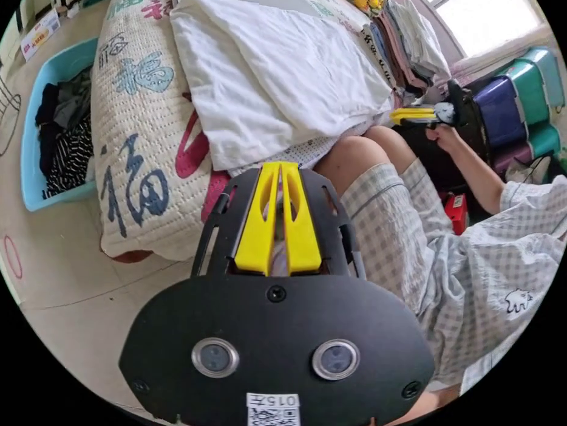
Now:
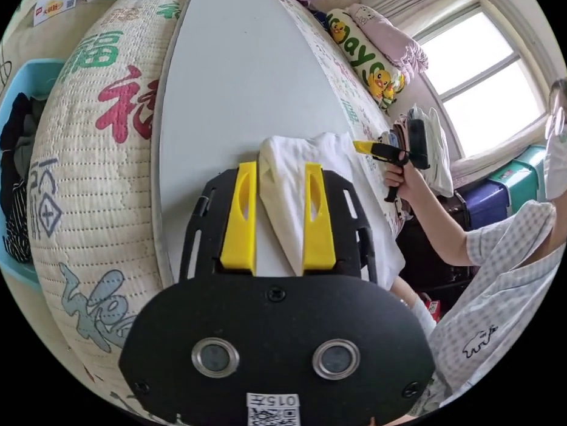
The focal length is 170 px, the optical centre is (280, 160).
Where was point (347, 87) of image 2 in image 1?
out of view
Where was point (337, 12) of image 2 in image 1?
out of view
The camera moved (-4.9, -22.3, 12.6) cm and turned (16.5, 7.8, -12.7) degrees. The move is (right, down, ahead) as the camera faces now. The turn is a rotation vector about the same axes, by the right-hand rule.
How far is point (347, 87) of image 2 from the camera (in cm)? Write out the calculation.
Match in image 1: out of view, so can't triangulate
Estimated depth ≈ 68.9 cm
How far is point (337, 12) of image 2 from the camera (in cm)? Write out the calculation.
Match in image 1: out of view, so can't triangulate
Estimated depth ≈ 119.3 cm
